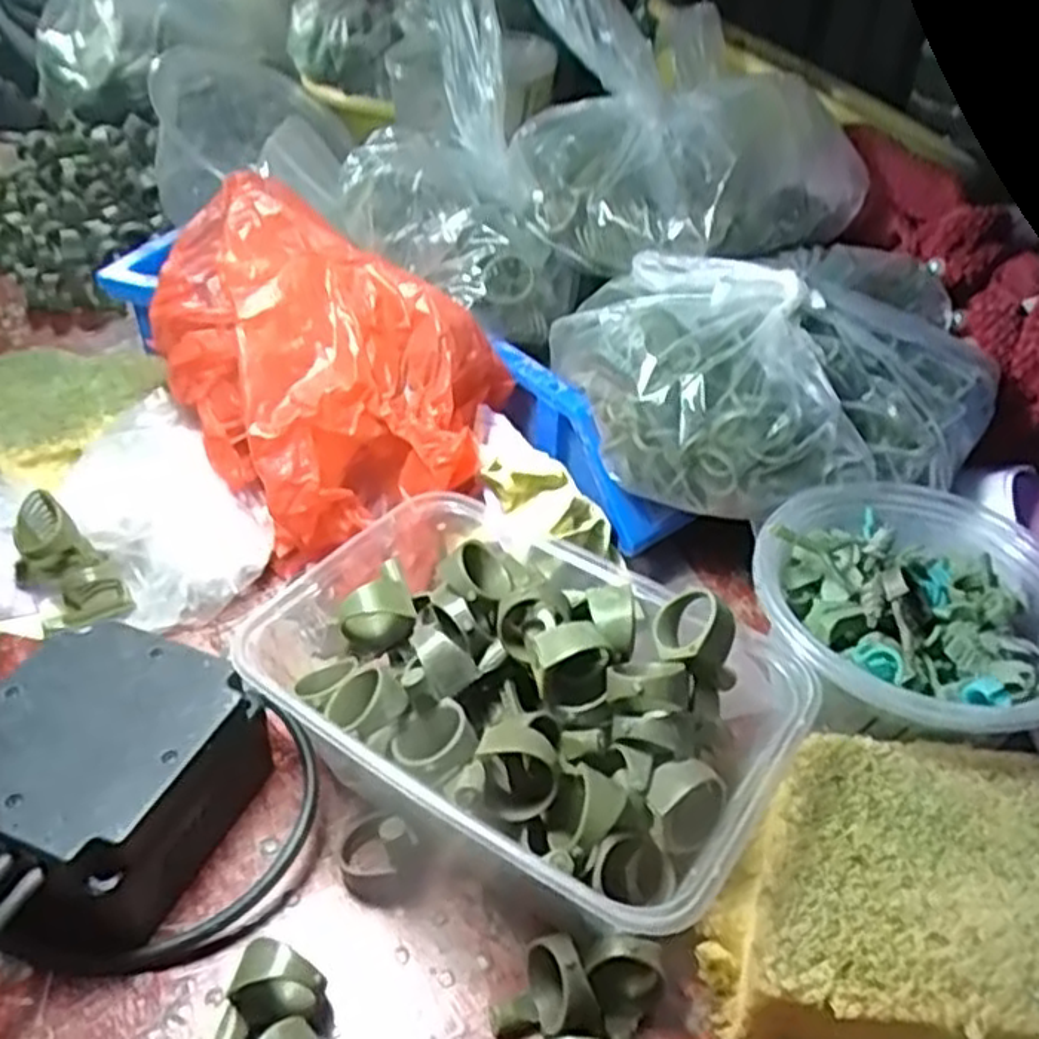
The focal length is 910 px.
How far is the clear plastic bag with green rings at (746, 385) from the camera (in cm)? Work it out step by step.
Opposite edges: (548, 346), (993, 410)
Actual size ≈ 19.0 cm
Size in the image = √((993 − 548)² + (410 − 346)²) = 450 px
Distance = focal length × actual size / size in the image = 910 × 19.0 / 450 = 38.4 cm
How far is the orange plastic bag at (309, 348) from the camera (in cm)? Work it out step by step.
Opposite edges: (242, 170), (448, 490)
Actual size ≈ 16.1 cm
Size in the image = √((448 − 242)² + (490 − 170)²) = 381 px
Distance = focal length × actual size / size in the image = 910 × 16.1 / 381 = 38.5 cm
